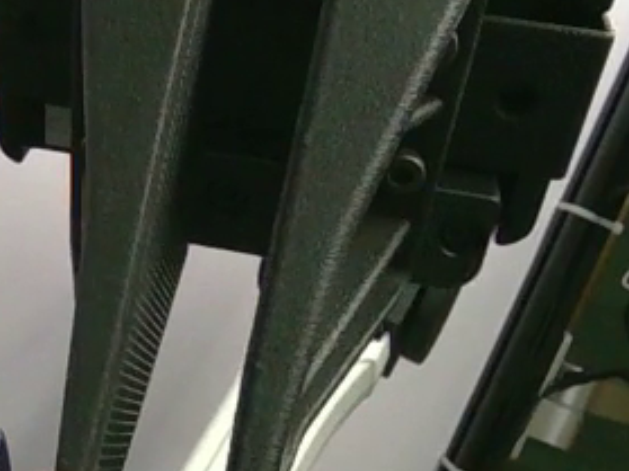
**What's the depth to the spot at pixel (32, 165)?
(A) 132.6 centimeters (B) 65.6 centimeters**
(B)

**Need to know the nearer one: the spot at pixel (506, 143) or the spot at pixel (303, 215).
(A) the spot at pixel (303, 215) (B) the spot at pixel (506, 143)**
(A)

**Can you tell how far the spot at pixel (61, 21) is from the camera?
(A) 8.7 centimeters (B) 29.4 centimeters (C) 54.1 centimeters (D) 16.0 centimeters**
(D)

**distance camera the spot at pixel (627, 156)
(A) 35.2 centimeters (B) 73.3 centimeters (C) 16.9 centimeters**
(B)

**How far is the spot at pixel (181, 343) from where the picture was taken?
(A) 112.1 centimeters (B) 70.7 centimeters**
(B)

